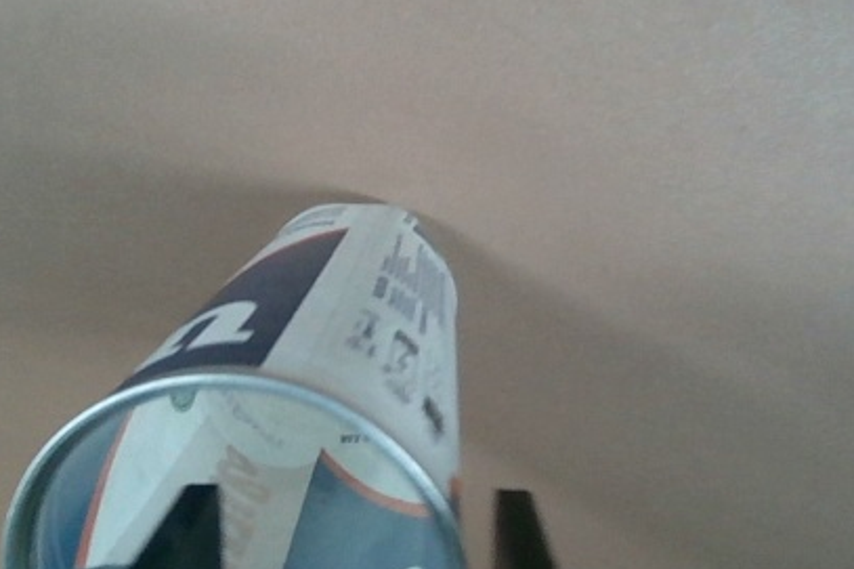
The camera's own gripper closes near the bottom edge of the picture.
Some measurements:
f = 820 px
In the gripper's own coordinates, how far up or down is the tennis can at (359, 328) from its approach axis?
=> Up: 4.5 cm.
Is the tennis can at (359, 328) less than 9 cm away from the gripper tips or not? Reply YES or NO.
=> YES.
